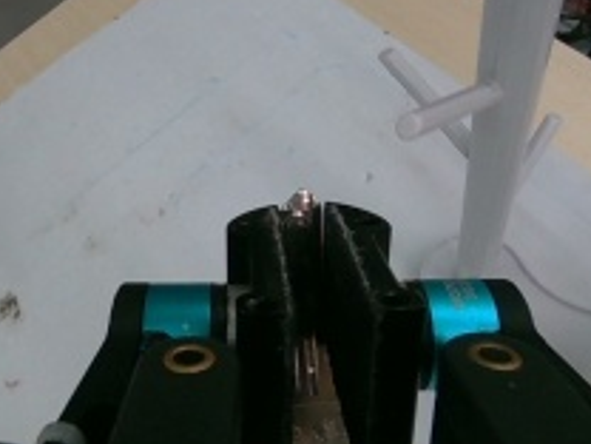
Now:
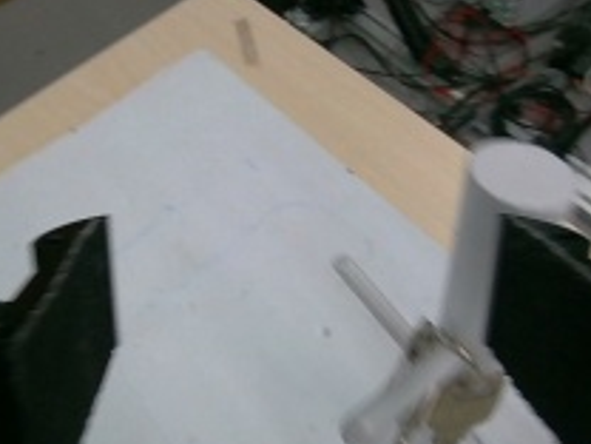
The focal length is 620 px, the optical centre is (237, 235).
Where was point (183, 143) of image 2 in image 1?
[222, 20]
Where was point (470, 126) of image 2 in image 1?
hidden
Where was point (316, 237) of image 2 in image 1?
[355, 94]
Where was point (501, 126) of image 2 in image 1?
hidden
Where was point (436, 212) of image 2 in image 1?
[470, 63]
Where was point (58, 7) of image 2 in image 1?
out of view
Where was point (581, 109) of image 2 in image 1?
out of view
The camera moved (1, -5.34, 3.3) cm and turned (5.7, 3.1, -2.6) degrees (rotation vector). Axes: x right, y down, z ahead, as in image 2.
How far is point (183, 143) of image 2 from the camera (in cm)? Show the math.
Match in image 1: (222, 20)
Lens distortion: small
Corrected for the turn = (222, 20) rotated by (-5.7, -3.1, 2.6) degrees = (197, 85)
Parallax in y = 85 - 143 = -58 px
Pixels from centre = 85 - 235 = -150 px
Depth = (focal length · move down - pixels from centre · move ahead) / parallax = (620 · (-5.34) - (-150) · 3.3) / (-58) = (-3310.8 - (-495)) / (-58) = -2815.8 / (-58) = 48.5 cm
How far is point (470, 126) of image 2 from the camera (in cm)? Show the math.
Match in image 1: hidden, so can't triangulate
Estimated depth ≈ 125.6 cm
